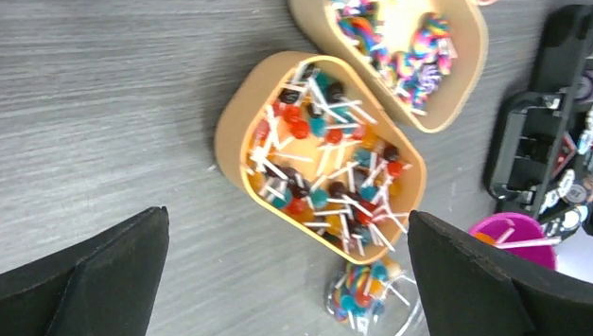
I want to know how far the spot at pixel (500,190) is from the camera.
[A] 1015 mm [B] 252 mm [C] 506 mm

[C]

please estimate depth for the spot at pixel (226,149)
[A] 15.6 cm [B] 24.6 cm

[B]

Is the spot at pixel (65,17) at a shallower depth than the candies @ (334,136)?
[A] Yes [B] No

[A]

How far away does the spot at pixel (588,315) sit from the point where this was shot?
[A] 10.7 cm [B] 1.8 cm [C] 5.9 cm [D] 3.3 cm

[C]

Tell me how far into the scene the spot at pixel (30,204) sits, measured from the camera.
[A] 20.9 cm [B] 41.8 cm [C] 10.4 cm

[A]

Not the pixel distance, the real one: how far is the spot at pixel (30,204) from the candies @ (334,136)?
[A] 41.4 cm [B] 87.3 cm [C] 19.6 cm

[C]

